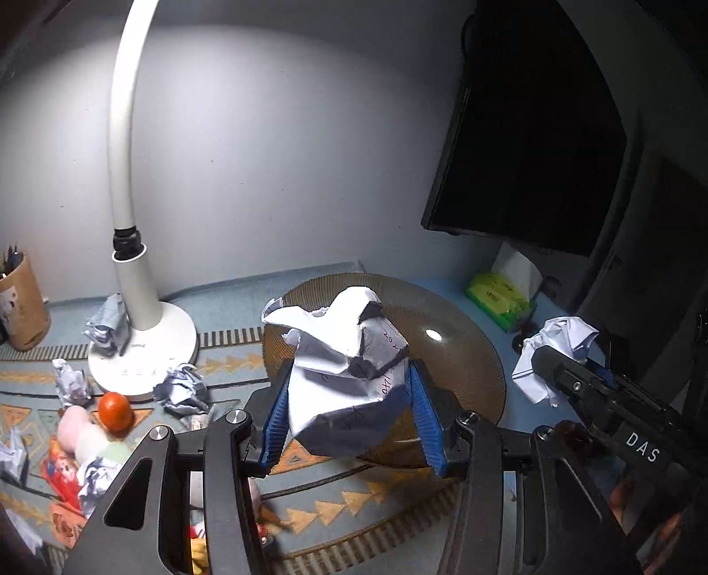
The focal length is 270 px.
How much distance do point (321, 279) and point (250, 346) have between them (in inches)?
4.99

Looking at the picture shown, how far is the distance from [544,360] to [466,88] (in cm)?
30.9

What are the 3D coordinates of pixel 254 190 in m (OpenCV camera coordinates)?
(-0.128, -0.138, 0.325)

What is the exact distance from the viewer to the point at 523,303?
18.43 inches

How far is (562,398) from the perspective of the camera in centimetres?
11.4

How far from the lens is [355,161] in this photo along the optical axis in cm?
35.8

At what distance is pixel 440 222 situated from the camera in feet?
1.130

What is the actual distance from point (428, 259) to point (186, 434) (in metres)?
0.534

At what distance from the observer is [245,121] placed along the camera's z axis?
0.264m

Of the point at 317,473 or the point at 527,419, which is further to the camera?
the point at 527,419

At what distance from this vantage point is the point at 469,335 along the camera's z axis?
0.338m

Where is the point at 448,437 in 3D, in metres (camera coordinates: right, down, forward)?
(0.030, 0.043, 0.071)

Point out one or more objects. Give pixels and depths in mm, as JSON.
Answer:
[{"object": "table", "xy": [230, 297], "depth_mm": 383}, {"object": "paper ball", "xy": [350, 376], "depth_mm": 92}]

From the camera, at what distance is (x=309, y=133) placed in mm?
308

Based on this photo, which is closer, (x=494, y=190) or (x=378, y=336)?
(x=378, y=336)

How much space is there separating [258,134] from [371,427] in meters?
0.336

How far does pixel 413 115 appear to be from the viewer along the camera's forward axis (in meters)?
0.342

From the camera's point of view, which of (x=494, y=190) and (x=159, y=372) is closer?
(x=159, y=372)
